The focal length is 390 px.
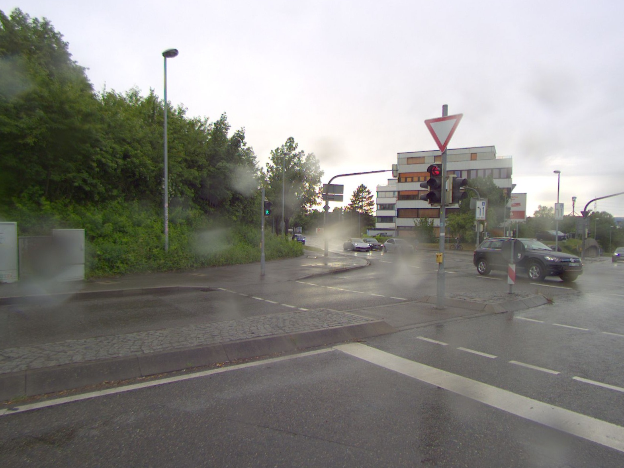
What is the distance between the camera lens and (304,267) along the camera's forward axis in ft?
54.7

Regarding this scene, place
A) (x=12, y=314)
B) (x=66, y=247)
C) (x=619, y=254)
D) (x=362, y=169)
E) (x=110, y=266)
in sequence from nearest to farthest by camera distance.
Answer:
(x=12, y=314)
(x=66, y=247)
(x=110, y=266)
(x=362, y=169)
(x=619, y=254)

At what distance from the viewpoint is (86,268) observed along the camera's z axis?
39.3 feet

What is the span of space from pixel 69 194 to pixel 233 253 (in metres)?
7.25

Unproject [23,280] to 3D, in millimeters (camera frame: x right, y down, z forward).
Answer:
(-7764, 1205, 10215)

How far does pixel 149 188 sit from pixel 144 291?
1092 cm

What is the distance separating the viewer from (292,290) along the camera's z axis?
10.9 metres

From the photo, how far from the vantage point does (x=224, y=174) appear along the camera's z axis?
22397 mm

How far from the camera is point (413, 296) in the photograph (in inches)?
396

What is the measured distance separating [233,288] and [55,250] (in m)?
5.11

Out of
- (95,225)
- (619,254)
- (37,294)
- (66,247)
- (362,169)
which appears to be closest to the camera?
(37,294)

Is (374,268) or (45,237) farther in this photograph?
(374,268)

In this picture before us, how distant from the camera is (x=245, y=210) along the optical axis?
27889 mm

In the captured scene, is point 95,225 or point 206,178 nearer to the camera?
point 95,225

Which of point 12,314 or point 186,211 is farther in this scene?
point 186,211

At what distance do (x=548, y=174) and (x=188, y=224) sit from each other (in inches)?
1353

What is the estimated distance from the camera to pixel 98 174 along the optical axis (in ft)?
51.7

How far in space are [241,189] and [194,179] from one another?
5892 mm

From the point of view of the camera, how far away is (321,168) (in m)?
49.7

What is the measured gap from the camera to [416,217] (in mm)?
72764

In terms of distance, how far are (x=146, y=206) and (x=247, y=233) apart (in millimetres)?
6201

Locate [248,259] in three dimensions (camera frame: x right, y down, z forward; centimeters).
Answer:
(-322, 121, 1959)

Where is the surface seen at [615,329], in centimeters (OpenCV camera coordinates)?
(511, 155, 684)
